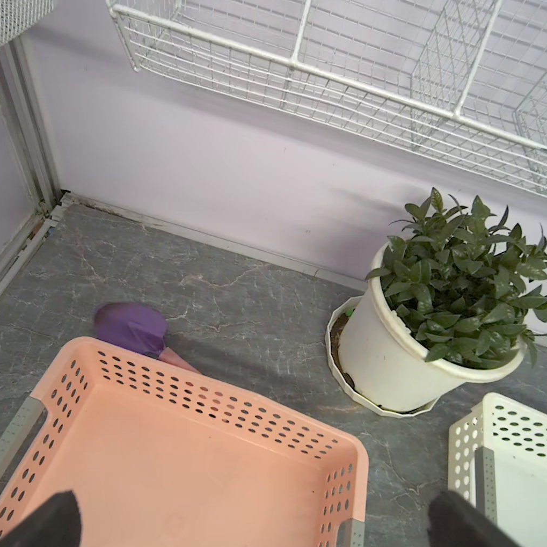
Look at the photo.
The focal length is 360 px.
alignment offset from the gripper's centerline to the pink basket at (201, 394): 0.04 meters left and 0.15 meters down
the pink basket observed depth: 0.36 meters
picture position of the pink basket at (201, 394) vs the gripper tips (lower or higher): higher
